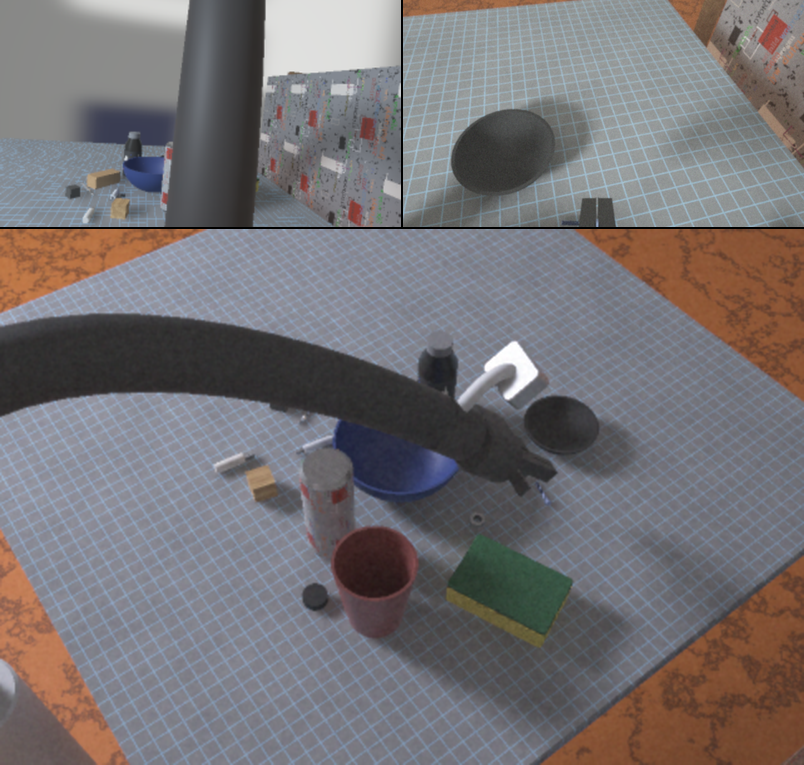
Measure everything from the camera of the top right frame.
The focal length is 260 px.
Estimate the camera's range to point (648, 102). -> 11.9in
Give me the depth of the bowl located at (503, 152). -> 9.8in
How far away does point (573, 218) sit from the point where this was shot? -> 8.5in
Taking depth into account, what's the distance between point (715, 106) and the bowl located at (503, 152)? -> 9.5in
